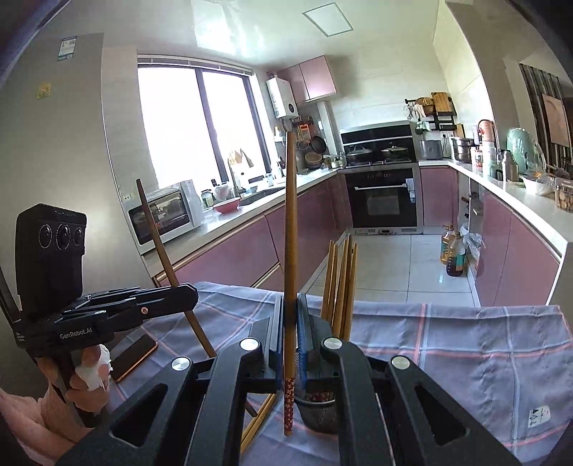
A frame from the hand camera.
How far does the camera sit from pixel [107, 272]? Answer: About 0.47 m.
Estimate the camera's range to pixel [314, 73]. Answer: I'd say 2.04 m.
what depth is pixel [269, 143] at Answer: About 2.29 m.
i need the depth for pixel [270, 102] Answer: About 2.16 m from the camera.
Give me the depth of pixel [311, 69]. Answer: The depth is 2.03 m.
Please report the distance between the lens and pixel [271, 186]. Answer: 2.04 m, roughly.
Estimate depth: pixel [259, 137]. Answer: It's 2.26 m away.
